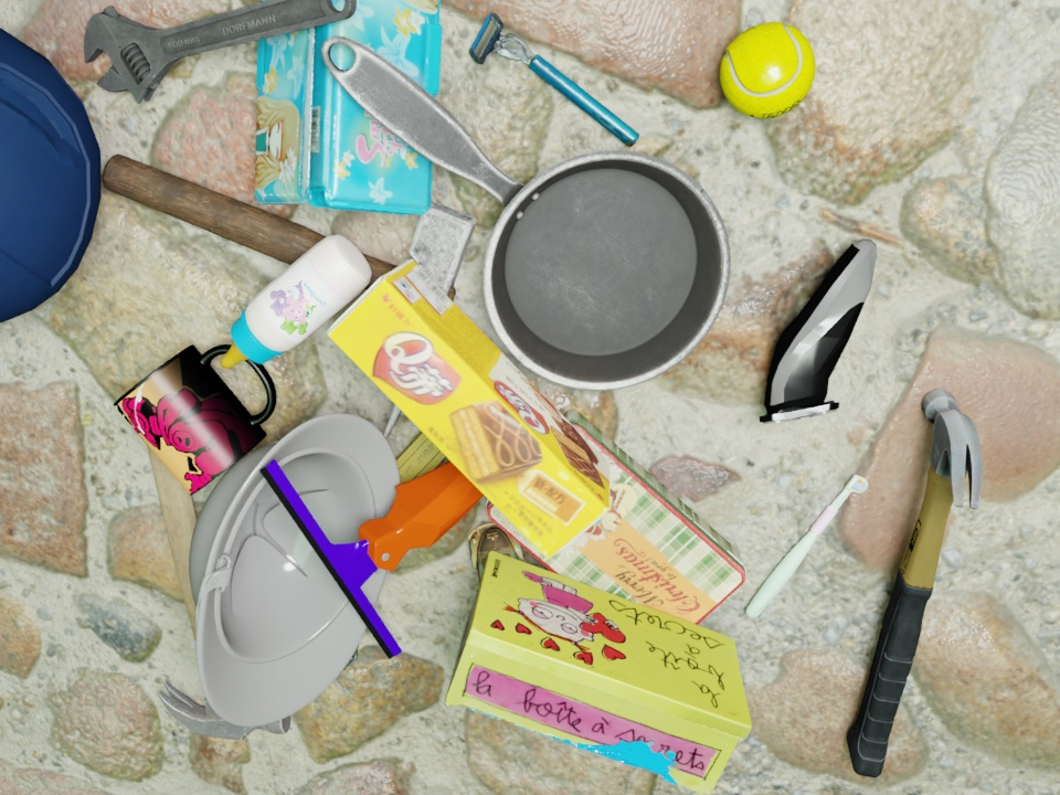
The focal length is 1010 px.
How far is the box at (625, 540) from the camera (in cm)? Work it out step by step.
Opposite edges: (572, 425), (745, 574)
Real size ≈ 19.2 cm
Size in the image = √((745 − 572)² + (574 − 425)²) = 228 px
Depth = focal length × real size / size in the image = 1010 × 19.2 / 228 = 85.1 cm
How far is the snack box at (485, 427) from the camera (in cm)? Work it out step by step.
Opposite edges: (366, 290), (592, 524)
Real size ≈ 24.3 cm
Size in the image = √((592 − 366)² + (524 − 290)²) = 325 px
Depth = focal length × real size / size in the image = 1010 × 24.3 / 325 = 75.5 cm
